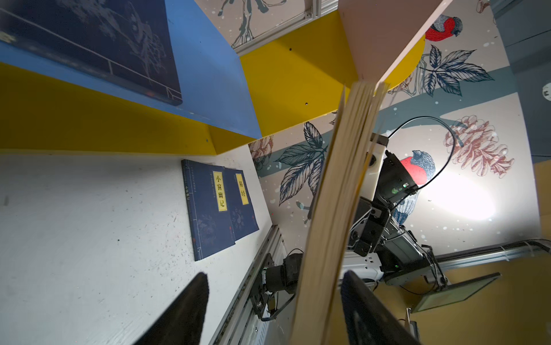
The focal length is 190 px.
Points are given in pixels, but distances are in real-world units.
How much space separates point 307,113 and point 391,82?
18.3 centimetres

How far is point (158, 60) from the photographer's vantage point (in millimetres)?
164

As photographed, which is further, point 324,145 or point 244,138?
point 324,145

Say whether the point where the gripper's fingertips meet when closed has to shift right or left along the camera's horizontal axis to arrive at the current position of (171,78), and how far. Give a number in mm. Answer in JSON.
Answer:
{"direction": "left", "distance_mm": 93}

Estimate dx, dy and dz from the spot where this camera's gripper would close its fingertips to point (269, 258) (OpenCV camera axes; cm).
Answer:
(-1.8, 23.6, 56.6)

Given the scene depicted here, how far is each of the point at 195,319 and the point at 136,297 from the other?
0.779ft

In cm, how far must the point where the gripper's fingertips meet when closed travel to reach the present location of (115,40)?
17.0

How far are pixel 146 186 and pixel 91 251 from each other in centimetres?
10.7

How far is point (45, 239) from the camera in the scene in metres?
0.183

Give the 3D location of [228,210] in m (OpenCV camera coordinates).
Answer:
(-0.116, 0.100, 0.493)

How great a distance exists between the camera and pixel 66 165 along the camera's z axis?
0.215 metres

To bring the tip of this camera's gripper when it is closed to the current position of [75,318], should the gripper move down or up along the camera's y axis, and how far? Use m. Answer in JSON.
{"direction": "down", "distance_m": 0.085}

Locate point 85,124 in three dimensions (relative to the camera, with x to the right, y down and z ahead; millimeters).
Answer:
(-229, -49, 234)

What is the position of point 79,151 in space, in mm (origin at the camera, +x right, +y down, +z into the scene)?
(-232, -18, 230)

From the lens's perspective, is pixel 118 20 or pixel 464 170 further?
pixel 464 170

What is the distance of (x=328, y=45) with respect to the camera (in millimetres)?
443

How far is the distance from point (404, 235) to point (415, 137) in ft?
1.508

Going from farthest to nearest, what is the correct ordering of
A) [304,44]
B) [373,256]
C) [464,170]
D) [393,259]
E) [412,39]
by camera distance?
[464,170]
[373,256]
[393,259]
[304,44]
[412,39]

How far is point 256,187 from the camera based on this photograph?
764mm

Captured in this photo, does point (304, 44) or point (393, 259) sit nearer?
point (304, 44)

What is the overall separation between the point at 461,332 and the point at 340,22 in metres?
1.213

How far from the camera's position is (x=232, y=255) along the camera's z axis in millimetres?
480

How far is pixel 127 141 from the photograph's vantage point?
0.281 metres

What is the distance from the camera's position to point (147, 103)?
0.542 ft

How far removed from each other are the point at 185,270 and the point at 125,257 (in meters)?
0.107

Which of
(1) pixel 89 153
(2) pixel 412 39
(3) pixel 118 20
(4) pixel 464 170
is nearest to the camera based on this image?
(3) pixel 118 20

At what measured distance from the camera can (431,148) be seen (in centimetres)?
71.2
